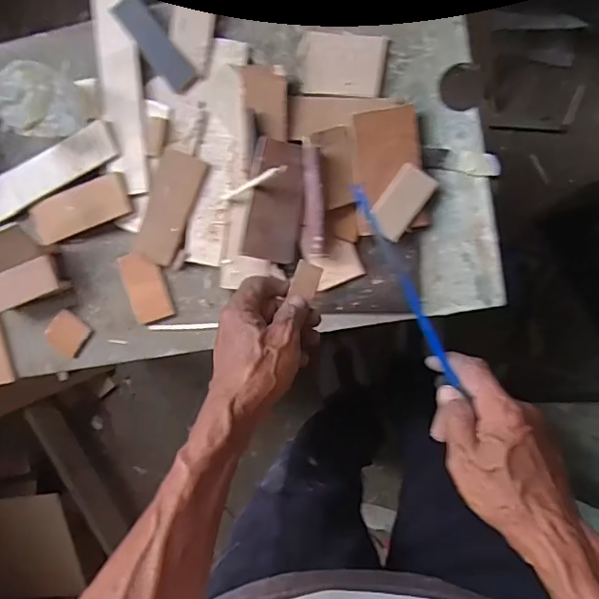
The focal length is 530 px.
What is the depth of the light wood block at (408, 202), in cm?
49.3
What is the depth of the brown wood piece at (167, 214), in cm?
53.5
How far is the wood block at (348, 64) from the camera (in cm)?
50.2
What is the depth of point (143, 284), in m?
0.546
